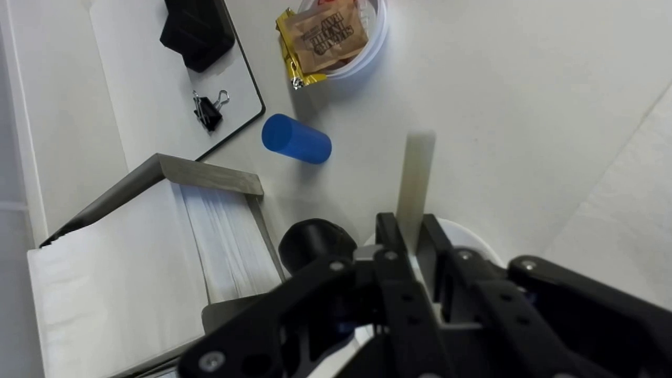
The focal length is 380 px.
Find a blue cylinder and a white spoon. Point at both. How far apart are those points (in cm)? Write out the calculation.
Blue cylinder: at (297, 139), depth: about 29.9 cm
White spoon: at (415, 183), depth: about 16.1 cm
Gap across the image: about 7.4 cm
Depth gap = 29.9 - 16.1 = 13.8 cm
Distance = sqrt(gap across the image^2 + depth gap^2) = sqrt(7.4^2 + 13.8^2) = 15.7 cm
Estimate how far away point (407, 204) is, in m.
0.163
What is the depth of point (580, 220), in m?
0.248
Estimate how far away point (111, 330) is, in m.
0.303
